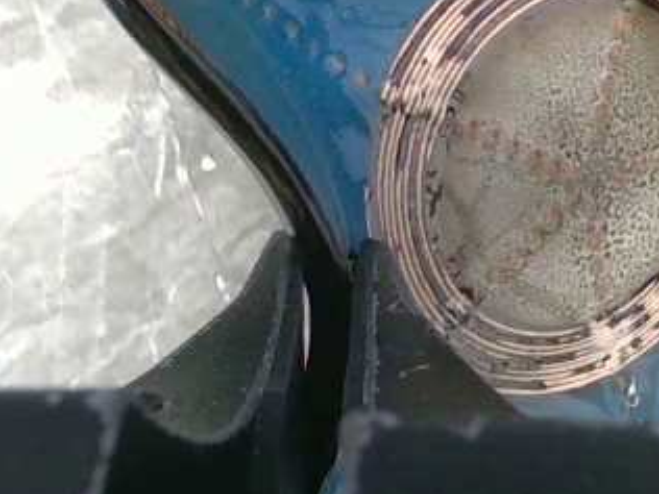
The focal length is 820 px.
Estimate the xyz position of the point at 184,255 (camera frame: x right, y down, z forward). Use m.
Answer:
(-0.058, 0.003, 0.333)

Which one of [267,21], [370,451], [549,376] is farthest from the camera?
[549,376]

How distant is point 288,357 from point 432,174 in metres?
0.074

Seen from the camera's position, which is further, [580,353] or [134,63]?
[134,63]

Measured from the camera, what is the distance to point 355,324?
10.3cm

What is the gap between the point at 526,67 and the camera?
15.8cm

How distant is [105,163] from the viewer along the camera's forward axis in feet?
1.066

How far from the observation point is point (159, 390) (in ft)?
0.270

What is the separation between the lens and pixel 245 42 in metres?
0.123

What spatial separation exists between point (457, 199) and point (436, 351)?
0.074m

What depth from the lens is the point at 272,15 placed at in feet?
0.417

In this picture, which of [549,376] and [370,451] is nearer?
[370,451]

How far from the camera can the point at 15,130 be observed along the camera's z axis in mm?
318

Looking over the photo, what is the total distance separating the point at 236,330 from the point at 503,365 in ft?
0.308

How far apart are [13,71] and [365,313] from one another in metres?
0.257

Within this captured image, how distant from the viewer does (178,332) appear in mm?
336

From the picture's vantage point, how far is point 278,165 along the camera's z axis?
120 millimetres

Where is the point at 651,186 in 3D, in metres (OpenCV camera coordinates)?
(0.073, -0.014, 0.180)

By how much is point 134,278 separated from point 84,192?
0.039m

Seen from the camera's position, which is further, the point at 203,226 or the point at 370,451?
the point at 203,226

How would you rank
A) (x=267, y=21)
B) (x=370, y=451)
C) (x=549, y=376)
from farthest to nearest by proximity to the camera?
1. (x=549, y=376)
2. (x=267, y=21)
3. (x=370, y=451)

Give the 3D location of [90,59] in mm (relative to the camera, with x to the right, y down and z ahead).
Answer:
(-94, -74, 320)
